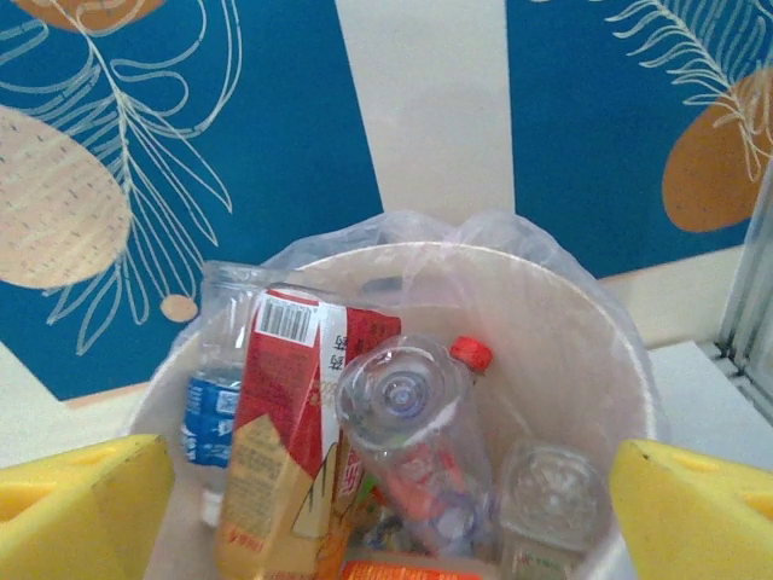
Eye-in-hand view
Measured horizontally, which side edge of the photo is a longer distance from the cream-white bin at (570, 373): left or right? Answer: left
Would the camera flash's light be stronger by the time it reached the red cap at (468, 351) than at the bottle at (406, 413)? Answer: no
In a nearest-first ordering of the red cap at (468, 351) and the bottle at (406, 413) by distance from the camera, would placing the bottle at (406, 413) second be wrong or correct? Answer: wrong
